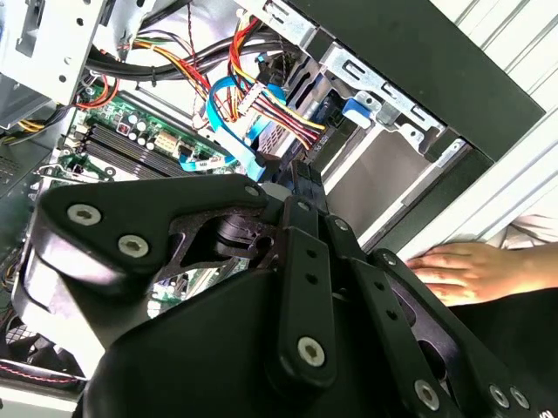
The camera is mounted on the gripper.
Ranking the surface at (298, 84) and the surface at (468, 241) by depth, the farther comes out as the surface at (468, 241).
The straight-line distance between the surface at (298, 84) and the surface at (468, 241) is 35.4 cm.
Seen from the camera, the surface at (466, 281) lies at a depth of 44.2 cm.
